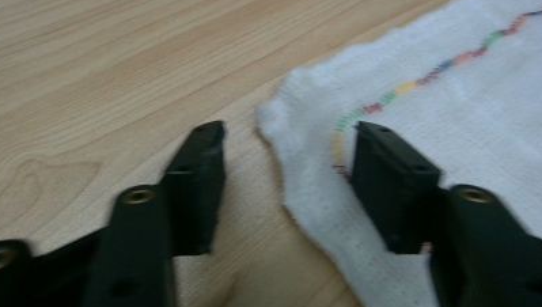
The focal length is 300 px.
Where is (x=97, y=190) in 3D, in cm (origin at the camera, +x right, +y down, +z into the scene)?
(-6.2, 1.3, 10.4)

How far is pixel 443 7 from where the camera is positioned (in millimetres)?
159

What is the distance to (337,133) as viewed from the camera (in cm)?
12.0

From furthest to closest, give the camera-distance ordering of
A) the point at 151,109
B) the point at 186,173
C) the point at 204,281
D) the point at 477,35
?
the point at 477,35 > the point at 151,109 > the point at 204,281 > the point at 186,173

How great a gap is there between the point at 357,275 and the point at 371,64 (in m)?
0.09

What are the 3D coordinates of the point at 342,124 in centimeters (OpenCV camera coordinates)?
(3.0, -1.2, 12.3)

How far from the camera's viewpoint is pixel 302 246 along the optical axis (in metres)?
0.10

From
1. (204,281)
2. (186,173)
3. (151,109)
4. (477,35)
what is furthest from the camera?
(477,35)

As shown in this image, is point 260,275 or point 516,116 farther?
point 516,116

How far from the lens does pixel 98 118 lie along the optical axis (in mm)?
117

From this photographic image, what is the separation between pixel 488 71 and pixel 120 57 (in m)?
0.17

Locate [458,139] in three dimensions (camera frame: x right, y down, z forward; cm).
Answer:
(7.9, -0.6, 12.3)

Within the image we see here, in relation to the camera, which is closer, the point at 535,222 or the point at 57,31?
the point at 535,222

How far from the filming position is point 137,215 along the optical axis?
6.3cm

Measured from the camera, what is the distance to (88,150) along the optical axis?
111mm

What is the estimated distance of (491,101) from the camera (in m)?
0.13

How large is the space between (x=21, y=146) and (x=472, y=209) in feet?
0.48

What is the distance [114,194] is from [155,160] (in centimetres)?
1.8

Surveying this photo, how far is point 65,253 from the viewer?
63 millimetres

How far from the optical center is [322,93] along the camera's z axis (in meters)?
0.13

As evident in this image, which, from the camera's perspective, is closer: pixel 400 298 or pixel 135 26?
pixel 400 298

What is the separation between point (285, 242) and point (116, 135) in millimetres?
77

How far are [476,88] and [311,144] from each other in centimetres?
8.5
